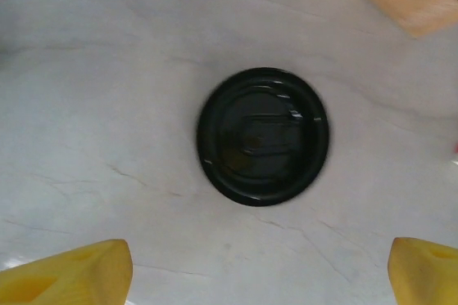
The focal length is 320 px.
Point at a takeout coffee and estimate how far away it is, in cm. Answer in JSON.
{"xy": [263, 136], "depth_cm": 22.6}
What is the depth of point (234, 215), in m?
0.224
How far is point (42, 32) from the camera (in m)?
0.194
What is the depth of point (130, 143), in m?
0.206
